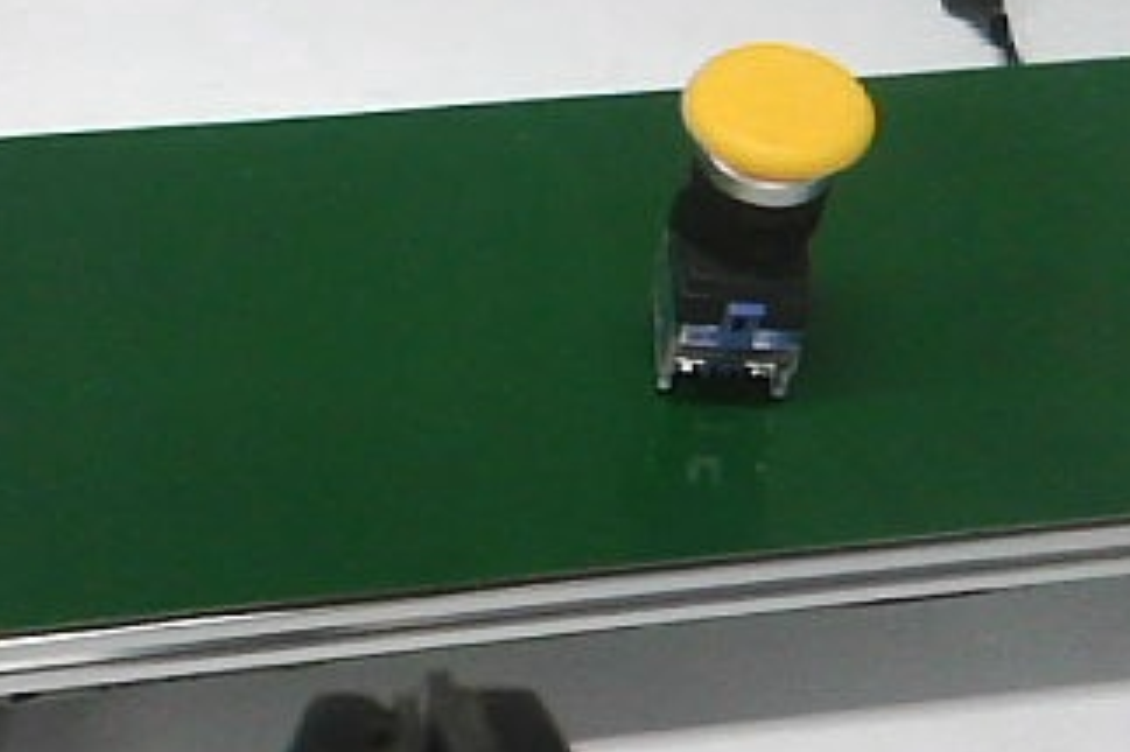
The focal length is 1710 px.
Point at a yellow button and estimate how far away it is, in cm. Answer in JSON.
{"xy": [781, 113], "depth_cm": 34.3}
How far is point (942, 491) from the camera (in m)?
0.374
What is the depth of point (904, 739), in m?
0.413
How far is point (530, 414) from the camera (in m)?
0.383
